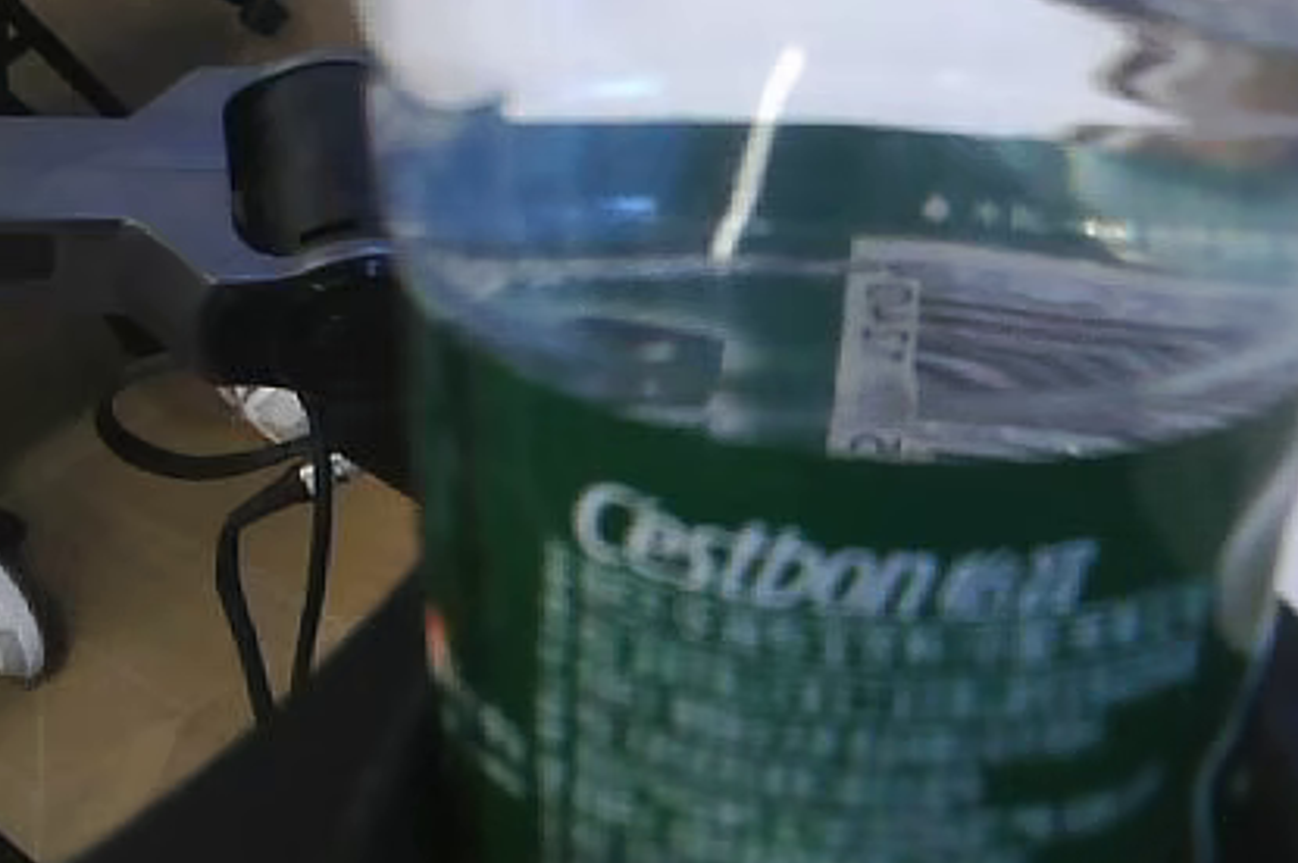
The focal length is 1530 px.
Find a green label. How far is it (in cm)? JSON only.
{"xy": [836, 745], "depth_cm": 6.6}
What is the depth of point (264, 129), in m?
0.455
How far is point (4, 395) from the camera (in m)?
2.175
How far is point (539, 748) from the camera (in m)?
0.072
